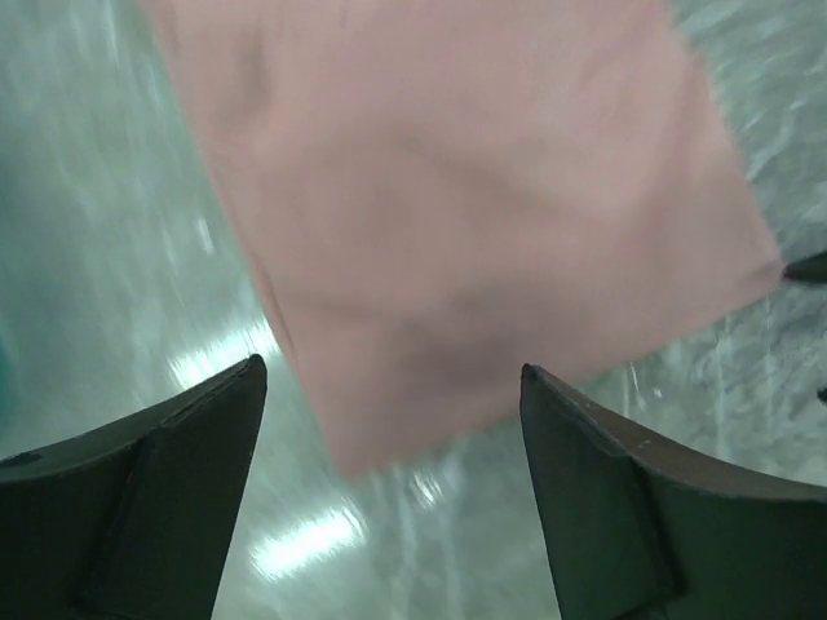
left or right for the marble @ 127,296 Left.
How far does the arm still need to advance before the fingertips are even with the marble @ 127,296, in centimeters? About 8.8 centimeters.
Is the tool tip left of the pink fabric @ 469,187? Yes.
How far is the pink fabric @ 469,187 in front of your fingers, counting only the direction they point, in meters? About 0.143 meters.
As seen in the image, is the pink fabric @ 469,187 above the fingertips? Yes.
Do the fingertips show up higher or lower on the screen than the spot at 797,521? Higher.
